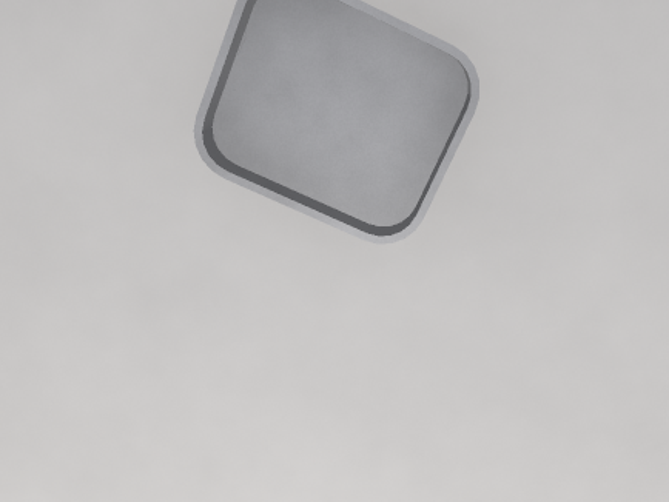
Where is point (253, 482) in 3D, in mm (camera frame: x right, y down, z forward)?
(-37, 108, 334)

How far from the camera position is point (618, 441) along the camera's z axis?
1.022 feet

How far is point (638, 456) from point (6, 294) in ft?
0.93

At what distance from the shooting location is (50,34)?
0.940ft

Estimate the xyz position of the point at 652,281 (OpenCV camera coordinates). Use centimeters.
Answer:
(13.1, 1.2, 29.0)

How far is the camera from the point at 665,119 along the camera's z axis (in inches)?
10.74

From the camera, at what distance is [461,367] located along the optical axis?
30.8cm

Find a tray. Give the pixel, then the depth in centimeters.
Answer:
(333,107), 28.0 centimeters

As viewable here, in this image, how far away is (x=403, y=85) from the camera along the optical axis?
27.6 centimetres

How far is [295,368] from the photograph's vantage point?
1.036ft

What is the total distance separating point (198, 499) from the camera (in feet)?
1.11

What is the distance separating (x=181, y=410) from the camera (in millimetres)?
326
